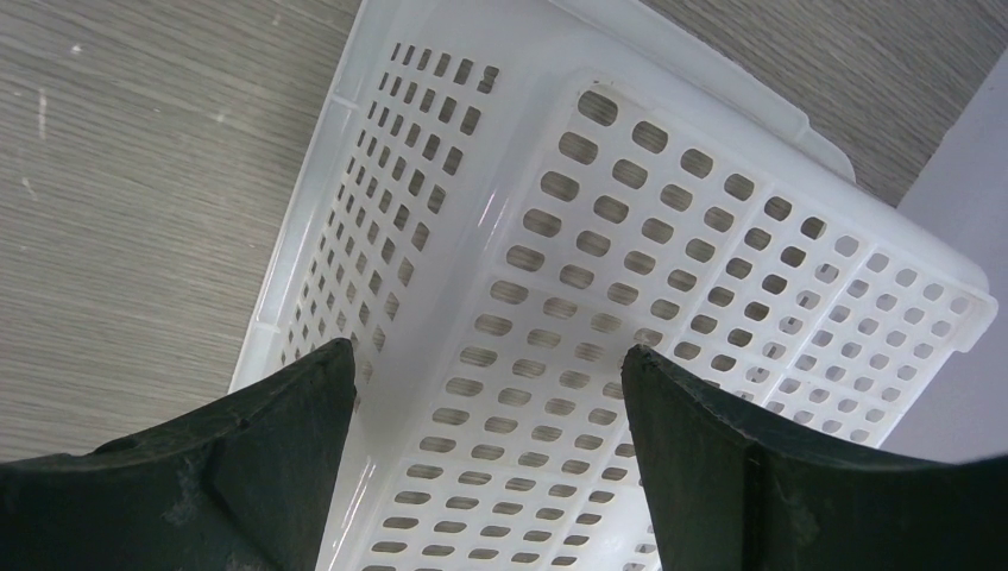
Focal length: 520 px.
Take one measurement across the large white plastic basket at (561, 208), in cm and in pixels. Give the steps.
Physical size ≈ 26.3 cm
Opposite edges: (264, 285), (986, 285)
Size in pixels = 986 - 264 = 722 px
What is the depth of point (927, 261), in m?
0.160
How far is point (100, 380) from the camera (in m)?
0.207
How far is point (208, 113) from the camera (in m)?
0.181
